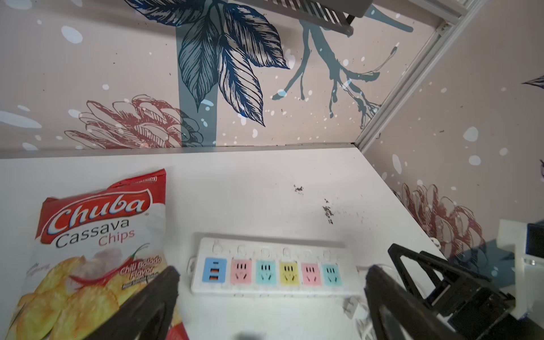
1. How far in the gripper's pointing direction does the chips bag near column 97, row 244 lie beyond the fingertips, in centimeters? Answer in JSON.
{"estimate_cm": 12.9}
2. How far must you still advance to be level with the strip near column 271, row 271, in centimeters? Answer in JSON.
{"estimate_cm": 15.5}
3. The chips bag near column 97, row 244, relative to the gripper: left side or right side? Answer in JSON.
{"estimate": "left"}
